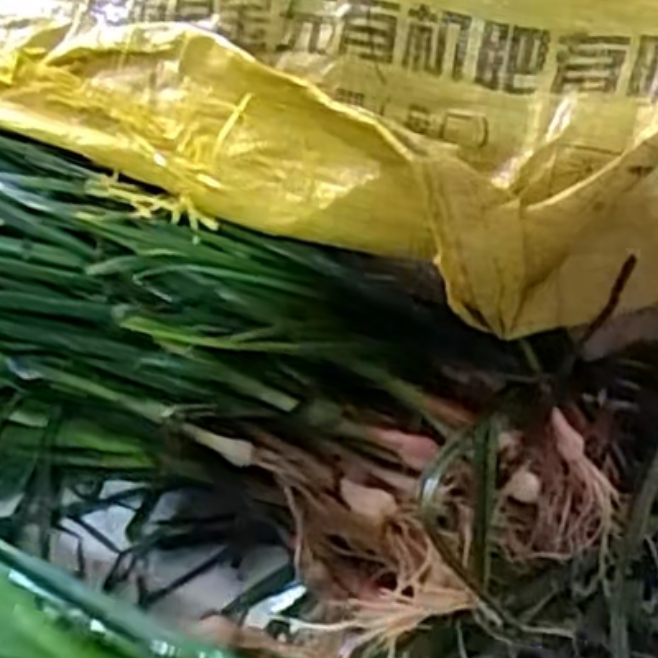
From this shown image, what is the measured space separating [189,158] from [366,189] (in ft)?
0.291

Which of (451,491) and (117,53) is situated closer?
(451,491)

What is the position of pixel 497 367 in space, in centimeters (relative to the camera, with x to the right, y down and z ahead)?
(7.7, 1.7, 47.1)

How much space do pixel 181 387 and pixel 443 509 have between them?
0.415ft

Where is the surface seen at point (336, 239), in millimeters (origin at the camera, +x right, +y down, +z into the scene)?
(3, -39, 448)

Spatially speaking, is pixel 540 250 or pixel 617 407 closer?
pixel 540 250

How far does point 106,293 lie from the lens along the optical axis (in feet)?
1.551

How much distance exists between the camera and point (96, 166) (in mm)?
478

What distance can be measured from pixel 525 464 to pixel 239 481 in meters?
0.127

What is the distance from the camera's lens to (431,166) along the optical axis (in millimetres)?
391

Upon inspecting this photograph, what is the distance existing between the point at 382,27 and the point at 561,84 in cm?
8.3

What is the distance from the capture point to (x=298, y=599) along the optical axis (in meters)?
0.491

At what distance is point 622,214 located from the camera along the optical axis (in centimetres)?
42.6

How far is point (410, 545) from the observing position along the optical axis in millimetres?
447

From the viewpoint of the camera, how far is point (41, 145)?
0.486m

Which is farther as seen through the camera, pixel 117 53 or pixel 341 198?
pixel 117 53

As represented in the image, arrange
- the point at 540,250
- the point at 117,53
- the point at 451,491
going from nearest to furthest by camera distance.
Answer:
the point at 540,250 → the point at 451,491 → the point at 117,53

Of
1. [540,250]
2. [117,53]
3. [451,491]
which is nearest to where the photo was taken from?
[540,250]

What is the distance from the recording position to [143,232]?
461 mm

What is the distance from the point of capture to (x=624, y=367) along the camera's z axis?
0.484 meters

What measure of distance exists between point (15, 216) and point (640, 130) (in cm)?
27.2

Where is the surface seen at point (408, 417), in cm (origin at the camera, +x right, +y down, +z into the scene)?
(3.6, 3.8, 46.6)

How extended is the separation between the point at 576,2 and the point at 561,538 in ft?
0.759
